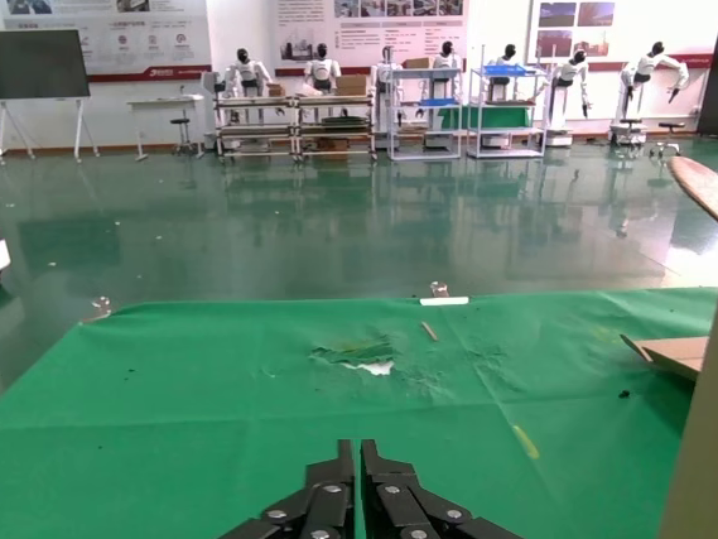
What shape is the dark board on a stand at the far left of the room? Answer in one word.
Rectangular
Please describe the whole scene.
A black gripper points out over a green covering with a tear in it, in a large room with a shiny green floor. Along the far wall, several black and white humanoid robots stand behind or beside shelves and carts. Posters with pictures and text hang on the white wall above them.
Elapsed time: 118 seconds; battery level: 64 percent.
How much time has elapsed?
The elapsed time is 118 seconds.
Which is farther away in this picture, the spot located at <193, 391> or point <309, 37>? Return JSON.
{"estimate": "point <309, 37>"}
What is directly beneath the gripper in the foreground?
A green sheet with a torn patch is spread out beneath the gripper.
